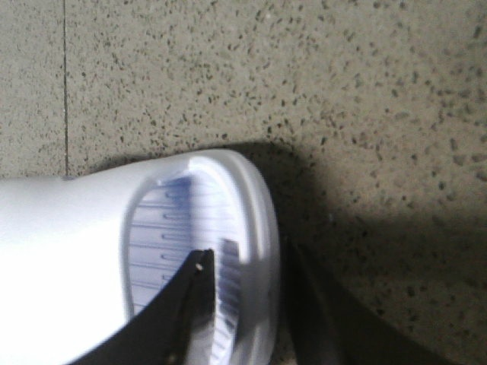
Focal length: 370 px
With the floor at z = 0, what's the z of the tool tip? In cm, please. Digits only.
2.6
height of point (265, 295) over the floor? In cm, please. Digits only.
3.0
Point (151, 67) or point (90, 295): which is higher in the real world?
point (90, 295)
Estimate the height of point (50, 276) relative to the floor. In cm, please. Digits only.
5.2
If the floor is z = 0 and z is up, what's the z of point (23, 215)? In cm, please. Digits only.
5.4
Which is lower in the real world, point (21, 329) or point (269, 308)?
point (269, 308)
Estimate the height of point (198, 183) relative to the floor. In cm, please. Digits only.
2.3
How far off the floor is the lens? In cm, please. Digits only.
12.5
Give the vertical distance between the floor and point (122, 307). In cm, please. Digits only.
4.3
